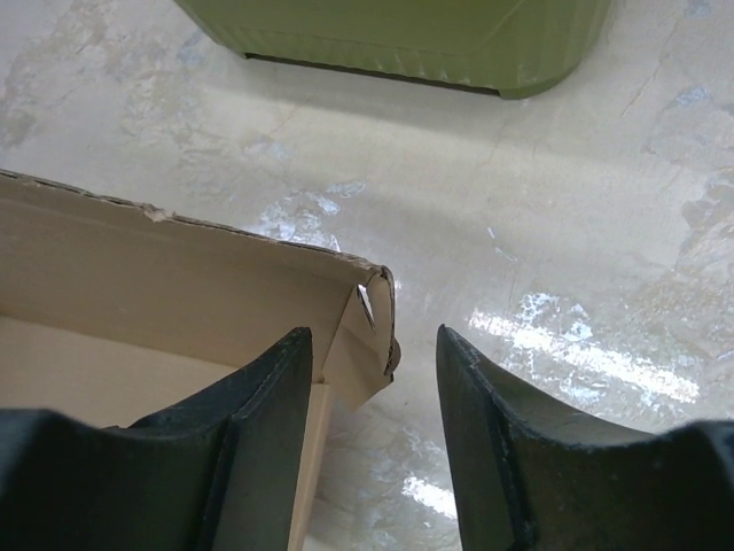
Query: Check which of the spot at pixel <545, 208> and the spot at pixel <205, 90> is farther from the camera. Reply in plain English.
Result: My answer is the spot at pixel <205, 90>.
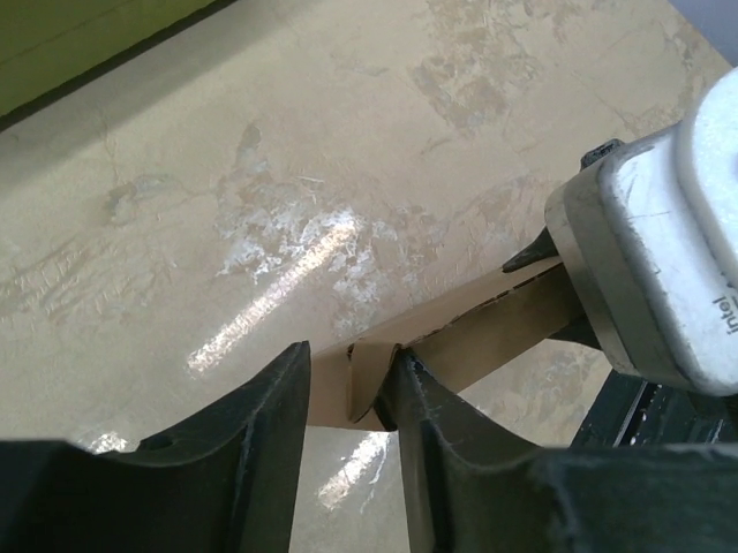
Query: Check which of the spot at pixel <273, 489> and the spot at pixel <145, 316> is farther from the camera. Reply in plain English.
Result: My answer is the spot at pixel <145, 316>.
